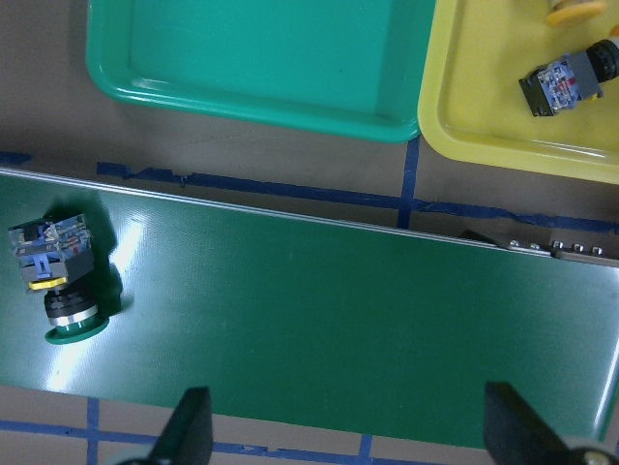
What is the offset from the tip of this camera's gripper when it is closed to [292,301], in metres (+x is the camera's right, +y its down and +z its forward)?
(-0.025, -0.010, 0.151)

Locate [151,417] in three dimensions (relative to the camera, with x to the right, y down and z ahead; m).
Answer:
(-0.144, 0.165, 0.403)

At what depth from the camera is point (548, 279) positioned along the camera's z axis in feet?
1.02

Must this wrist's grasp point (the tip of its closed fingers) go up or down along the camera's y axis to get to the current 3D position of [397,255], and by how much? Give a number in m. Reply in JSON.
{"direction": "up", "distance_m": 0.042}

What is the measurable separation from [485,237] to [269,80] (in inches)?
8.02

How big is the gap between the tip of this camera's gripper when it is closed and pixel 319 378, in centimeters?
16.8

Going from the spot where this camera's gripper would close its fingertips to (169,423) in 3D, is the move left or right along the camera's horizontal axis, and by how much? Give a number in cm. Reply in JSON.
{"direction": "left", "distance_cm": 5.0}

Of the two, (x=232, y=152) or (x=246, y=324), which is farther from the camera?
(x=232, y=152)

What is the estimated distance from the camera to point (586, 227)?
374mm

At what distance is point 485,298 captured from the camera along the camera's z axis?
313 millimetres

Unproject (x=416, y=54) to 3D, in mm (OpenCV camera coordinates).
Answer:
(77, -131, 332)

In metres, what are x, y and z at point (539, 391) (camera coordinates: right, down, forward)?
(0.166, 0.116, 0.327)

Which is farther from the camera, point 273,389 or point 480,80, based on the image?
point 480,80

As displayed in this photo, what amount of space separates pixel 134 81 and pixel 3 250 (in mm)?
149

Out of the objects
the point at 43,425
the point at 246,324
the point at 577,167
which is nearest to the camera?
the point at 246,324

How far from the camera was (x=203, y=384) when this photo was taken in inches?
12.60

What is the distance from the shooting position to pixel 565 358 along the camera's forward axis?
0.32 meters

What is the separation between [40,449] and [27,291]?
0.644 feet

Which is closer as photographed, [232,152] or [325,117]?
[325,117]

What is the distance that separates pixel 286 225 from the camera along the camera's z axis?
30.0 cm

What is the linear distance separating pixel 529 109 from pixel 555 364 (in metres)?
0.19

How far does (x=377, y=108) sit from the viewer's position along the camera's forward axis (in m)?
0.35

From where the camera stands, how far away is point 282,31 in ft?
1.11

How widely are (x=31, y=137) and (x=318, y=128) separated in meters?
0.23

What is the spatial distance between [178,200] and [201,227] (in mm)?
23

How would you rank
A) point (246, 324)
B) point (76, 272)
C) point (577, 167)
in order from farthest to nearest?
point (577, 167), point (246, 324), point (76, 272)

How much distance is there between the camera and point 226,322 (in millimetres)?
313
